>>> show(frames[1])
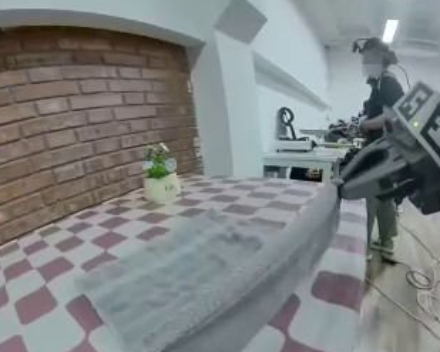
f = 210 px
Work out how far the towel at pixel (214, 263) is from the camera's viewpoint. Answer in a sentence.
The camera is separated from the towel at pixel (214, 263) by 31.1 cm.
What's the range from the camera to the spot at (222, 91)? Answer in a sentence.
The camera sees the spot at (222, 91) at a depth of 118.8 cm.
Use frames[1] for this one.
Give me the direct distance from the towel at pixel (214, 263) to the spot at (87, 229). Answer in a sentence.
The real-world distance between the towel at pixel (214, 263) and the spot at (87, 229) is approximately 38.1 cm.
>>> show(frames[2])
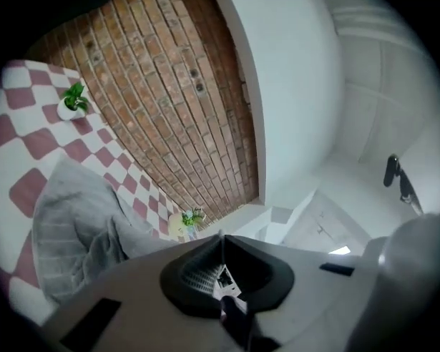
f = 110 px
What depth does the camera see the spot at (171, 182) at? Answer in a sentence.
From where the picture was taken, the spot at (171, 182) is about 62.9 cm away.
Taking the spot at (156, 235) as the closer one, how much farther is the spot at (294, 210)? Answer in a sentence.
Along the viewing axis, the spot at (294, 210) lies beyond the spot at (156, 235) by 57.8 cm.
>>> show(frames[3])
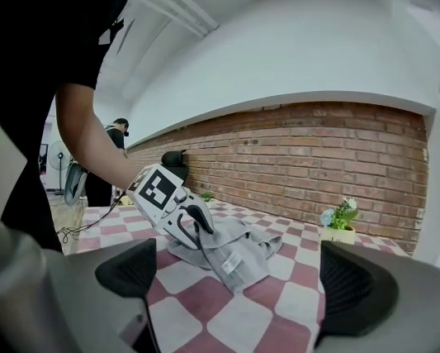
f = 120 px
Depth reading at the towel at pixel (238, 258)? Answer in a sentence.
Relative to the camera, the towel at pixel (238, 258) sits at a depth of 22.8 cm.
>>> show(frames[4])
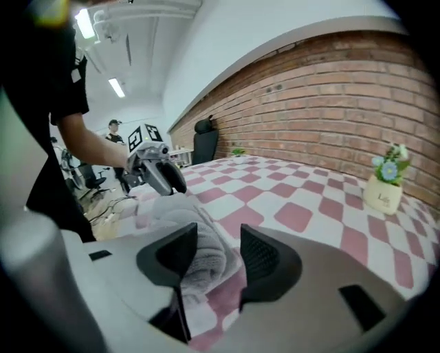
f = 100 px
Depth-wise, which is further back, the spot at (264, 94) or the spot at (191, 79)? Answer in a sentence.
Of the spot at (264, 94) and the spot at (191, 79), the one farther from the camera is the spot at (191, 79).
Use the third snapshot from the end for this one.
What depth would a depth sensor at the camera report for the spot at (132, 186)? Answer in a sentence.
The estimated depth of the spot at (132, 186) from the camera is 36.3 cm.
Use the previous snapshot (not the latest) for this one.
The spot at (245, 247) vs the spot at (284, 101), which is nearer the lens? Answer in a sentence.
When the spot at (245, 247) and the spot at (284, 101) are compared by distance to the camera, the closer is the spot at (245, 247).
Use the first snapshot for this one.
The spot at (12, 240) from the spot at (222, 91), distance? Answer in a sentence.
The spot at (12, 240) and the spot at (222, 91) sit about 115.9 cm from each other.
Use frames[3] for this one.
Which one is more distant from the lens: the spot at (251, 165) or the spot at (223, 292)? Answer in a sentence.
Of the two, the spot at (251, 165) and the spot at (223, 292), the farther is the spot at (251, 165).
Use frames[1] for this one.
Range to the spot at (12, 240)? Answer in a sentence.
As far as I can tell, the spot at (12, 240) is 44.8 cm from the camera.
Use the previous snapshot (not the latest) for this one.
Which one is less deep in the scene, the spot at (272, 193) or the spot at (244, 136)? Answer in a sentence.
From the camera's viewpoint, the closer of the spot at (272, 193) and the spot at (244, 136) is the spot at (272, 193).
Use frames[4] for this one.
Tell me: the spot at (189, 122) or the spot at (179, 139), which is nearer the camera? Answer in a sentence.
Weighing the spot at (189, 122) against the spot at (179, 139) for camera distance, the nearer is the spot at (189, 122).
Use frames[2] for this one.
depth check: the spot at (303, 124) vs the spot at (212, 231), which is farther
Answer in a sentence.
From the camera's viewpoint, the farther of the spot at (303, 124) and the spot at (212, 231) is the spot at (212, 231).
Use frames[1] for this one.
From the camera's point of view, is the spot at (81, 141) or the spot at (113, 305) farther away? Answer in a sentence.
In terms of distance to the camera, between the spot at (113, 305) and the spot at (81, 141) the larger belongs to the spot at (81, 141).
